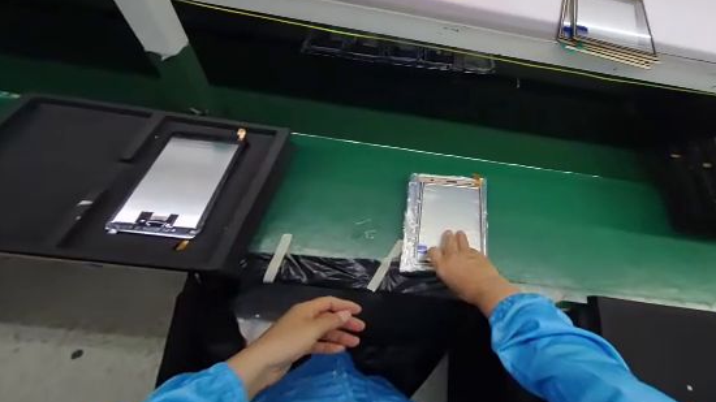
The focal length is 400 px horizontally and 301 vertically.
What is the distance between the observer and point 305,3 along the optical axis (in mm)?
450

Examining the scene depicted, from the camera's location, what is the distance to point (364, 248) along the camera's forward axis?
81.7 centimetres

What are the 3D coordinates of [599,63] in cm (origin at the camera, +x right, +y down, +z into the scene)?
(32.5, -23.1, 46.4)

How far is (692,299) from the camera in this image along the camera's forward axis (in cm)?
81.5

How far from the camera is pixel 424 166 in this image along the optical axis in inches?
35.01

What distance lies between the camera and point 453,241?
2.418ft

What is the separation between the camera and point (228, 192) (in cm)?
74.5

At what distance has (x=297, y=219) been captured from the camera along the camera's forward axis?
2.767ft

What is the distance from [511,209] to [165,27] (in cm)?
74.0

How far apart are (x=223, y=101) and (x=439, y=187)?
0.55 meters

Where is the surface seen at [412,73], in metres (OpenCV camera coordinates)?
(0.130, -0.417, 0.977)

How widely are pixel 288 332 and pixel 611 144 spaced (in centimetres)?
97.2

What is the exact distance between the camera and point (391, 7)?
0.45m

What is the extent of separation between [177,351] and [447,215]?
0.55 m

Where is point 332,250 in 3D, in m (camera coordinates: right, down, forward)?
(-0.038, 0.106, 0.818)

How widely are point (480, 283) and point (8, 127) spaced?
0.85m

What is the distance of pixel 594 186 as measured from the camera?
0.89 metres

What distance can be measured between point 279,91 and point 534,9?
69.7 centimetres
